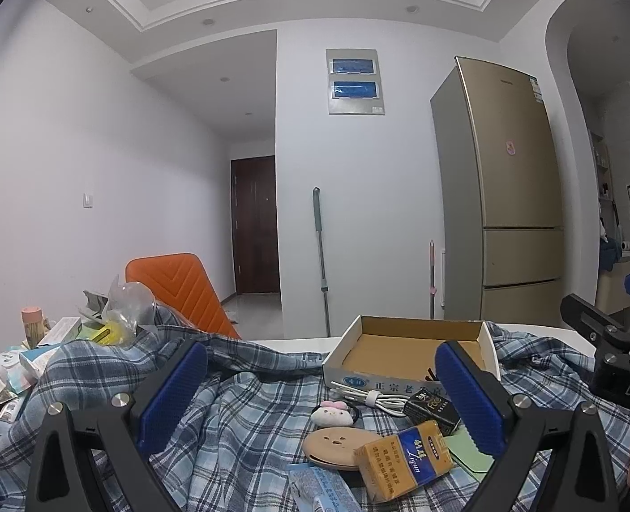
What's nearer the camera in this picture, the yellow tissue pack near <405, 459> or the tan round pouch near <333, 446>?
The yellow tissue pack
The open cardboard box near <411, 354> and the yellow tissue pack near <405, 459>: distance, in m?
0.269 meters
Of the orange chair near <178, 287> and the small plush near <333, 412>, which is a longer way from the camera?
The orange chair
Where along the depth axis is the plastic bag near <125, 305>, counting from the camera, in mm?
286 millimeters
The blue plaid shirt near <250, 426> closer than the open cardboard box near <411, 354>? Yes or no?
Yes
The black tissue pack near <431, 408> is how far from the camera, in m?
0.244 meters
